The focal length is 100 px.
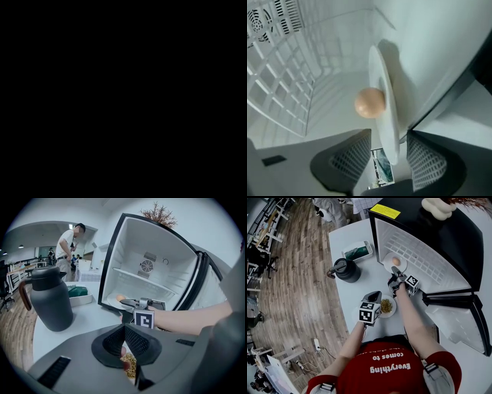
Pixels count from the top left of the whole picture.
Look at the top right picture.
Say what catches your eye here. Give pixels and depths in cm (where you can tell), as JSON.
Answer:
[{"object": "egg", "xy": [370, 102], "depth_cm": 12.3}, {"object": "plate", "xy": [390, 91]}]

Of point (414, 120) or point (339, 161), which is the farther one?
point (414, 120)

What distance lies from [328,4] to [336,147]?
22.6 centimetres

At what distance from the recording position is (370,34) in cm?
20.0

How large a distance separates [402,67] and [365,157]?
0.337 feet

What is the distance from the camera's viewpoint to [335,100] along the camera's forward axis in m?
0.240

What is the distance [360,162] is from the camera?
0.330 feet

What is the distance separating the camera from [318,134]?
7.86 inches

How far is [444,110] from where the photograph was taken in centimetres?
10.7

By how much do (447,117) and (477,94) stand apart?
55 mm

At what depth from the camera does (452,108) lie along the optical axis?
95mm

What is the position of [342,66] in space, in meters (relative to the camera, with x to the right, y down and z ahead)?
(-0.076, -0.085, 0.272)

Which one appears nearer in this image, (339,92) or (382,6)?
(382,6)

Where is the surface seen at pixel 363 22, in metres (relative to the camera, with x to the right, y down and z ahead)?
(-0.019, -0.154, 0.176)

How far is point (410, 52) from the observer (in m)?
0.057

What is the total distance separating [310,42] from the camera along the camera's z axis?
0.674 feet

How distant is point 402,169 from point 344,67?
0.348m
